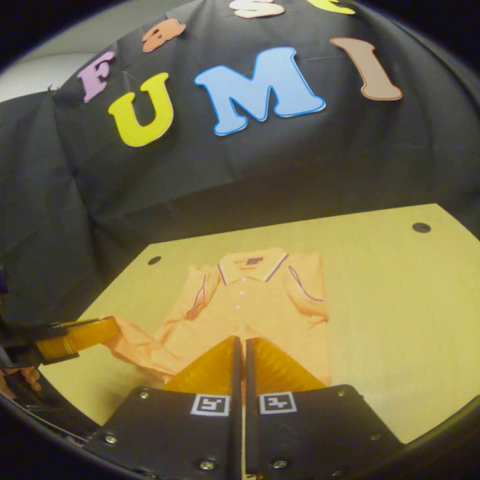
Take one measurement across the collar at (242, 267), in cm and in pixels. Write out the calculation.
True span ~ 14.9 cm
Edges: (219, 271), (282, 262)
Span in the image = sqrt((282 - 219)**2 + (271 - 262)**2) = 64 px
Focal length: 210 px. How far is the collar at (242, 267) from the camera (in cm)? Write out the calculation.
Distance = focal length * true span / span in the image = 210 * 14.9 / 64 = 48.9 cm
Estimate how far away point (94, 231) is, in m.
0.883
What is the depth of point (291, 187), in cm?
60.6
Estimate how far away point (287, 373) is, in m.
0.089
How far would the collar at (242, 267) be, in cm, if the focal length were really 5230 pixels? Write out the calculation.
Distance = focal length * true span / span in the image = 5230 * 14.9 / 64 = 1217.6 cm
